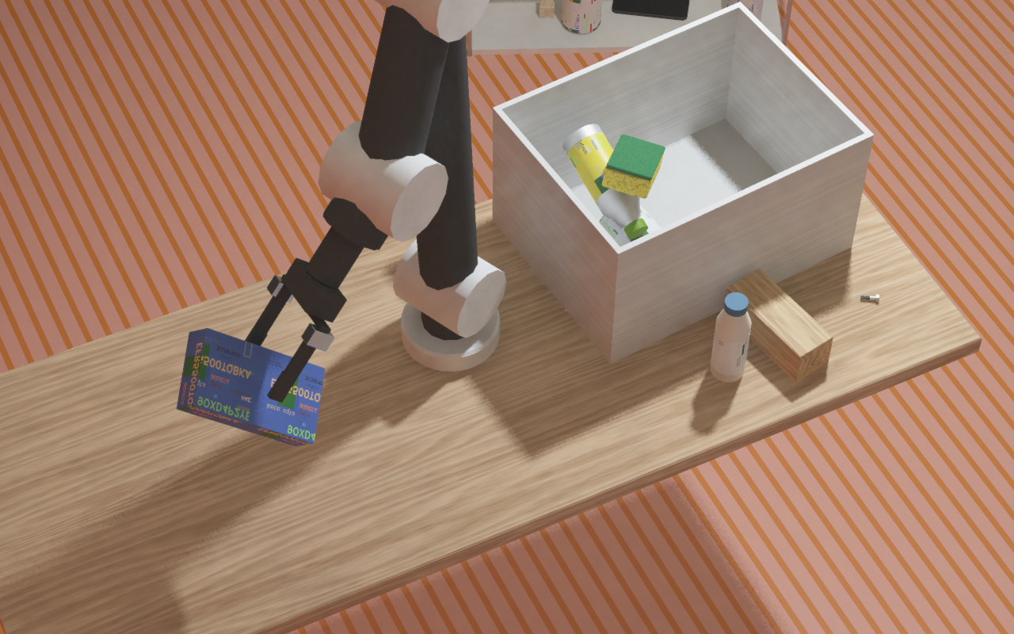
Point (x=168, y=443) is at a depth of 2.77 metres.
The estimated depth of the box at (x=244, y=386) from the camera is 2.50 metres.
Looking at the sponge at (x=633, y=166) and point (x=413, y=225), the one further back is the sponge at (x=633, y=166).
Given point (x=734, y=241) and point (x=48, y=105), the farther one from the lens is point (x=48, y=105).
